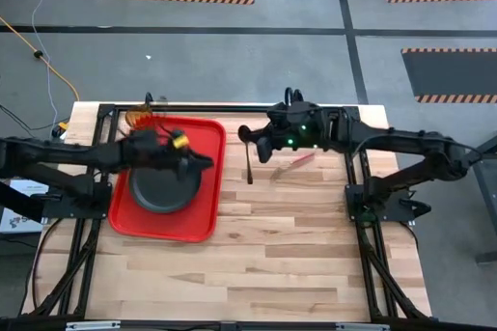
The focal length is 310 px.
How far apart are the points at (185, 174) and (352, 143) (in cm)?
38.4
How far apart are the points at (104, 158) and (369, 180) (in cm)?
74.4
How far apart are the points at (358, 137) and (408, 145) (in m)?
0.101
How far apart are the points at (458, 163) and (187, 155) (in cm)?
63.5
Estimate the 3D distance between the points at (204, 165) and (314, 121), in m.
0.305
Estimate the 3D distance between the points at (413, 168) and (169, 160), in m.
0.621
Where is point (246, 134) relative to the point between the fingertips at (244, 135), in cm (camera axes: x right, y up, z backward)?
0.4, 0.2, 1.2
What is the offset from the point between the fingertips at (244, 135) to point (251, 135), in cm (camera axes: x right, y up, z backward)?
1.6, -0.2, 2.4
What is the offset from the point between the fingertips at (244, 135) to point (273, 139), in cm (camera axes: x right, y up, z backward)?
6.6, -1.4, 7.0
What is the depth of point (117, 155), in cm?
76.0
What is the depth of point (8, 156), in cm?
69.6
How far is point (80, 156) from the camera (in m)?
0.723
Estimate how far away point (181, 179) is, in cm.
73.9
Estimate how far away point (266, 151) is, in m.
0.714
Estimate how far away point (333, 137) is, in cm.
68.6
